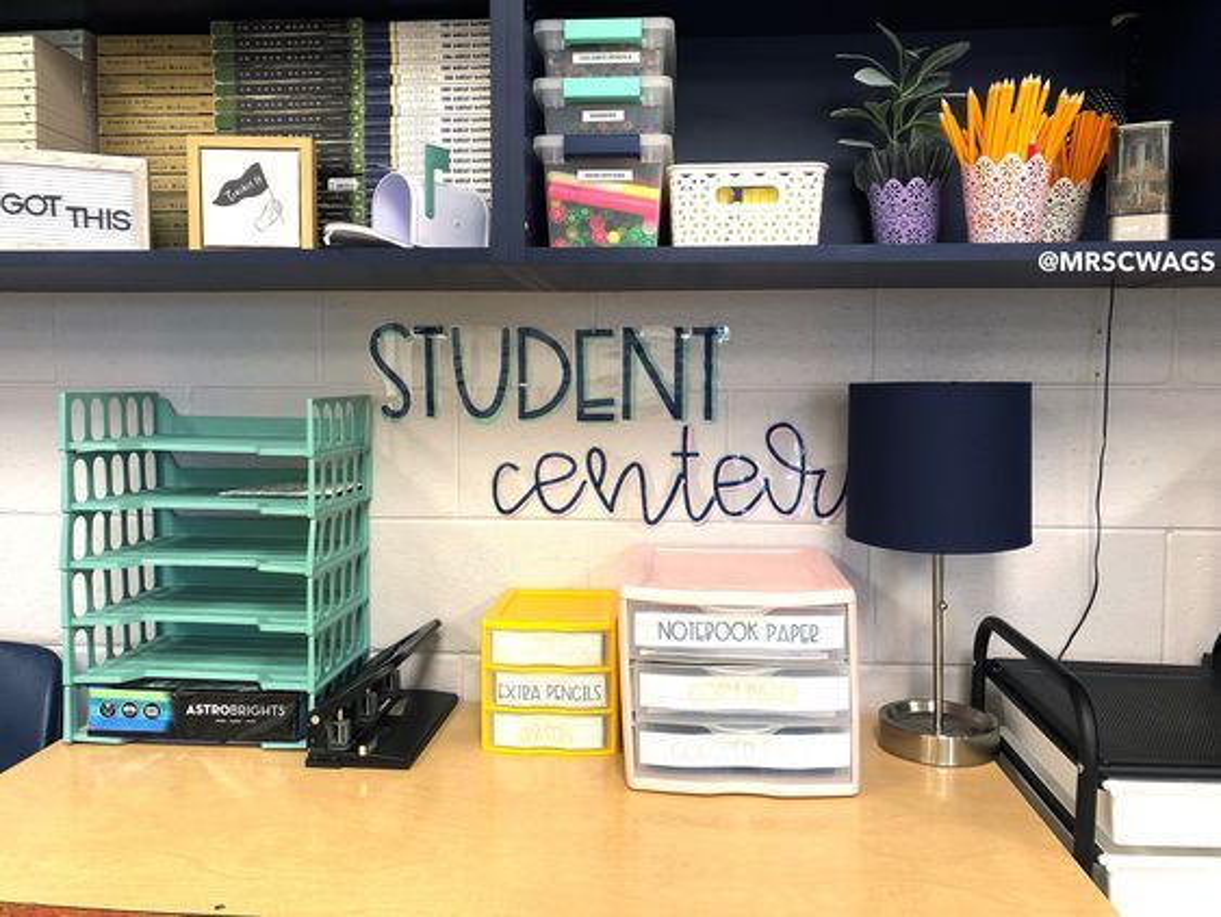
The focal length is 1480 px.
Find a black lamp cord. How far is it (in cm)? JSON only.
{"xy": [1100, 473], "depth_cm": 192.5}
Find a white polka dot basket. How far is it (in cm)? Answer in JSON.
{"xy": [747, 202], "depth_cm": 169.9}
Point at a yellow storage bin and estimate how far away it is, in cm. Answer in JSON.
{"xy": [551, 673], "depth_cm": 178.7}
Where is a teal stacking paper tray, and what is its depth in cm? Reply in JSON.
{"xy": [211, 549], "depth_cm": 188.0}
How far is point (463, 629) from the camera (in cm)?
201.7
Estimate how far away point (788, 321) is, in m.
1.95
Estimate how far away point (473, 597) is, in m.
2.01
